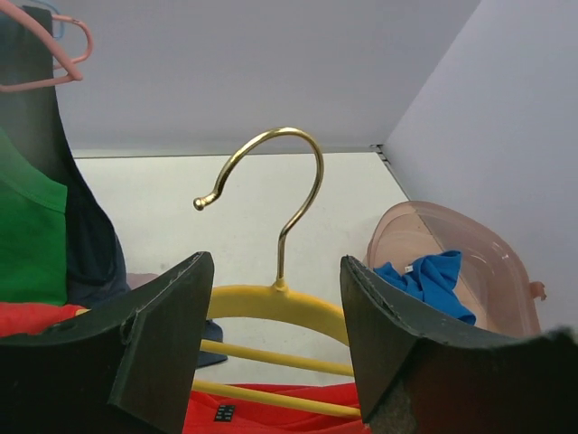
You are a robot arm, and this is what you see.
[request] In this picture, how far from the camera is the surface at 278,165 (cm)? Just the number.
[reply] 85
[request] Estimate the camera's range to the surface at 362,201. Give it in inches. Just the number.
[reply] 34
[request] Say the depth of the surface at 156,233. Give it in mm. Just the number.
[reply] 630
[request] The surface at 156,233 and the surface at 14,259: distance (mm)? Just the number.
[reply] 305
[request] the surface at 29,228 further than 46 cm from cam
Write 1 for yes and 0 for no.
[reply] 0
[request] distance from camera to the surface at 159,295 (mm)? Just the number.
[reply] 96
